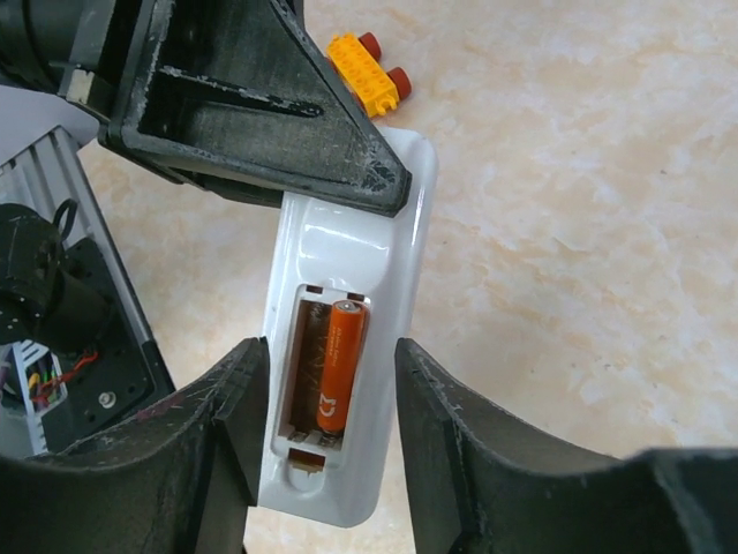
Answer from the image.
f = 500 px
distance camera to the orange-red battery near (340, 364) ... 15.2 centimeters
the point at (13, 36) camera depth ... 16.5 centimeters
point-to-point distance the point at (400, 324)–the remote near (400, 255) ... 2.2 centimeters
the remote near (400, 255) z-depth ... 15.7 centimeters
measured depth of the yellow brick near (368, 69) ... 45.8 centimeters
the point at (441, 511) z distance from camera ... 8.0 centimeters
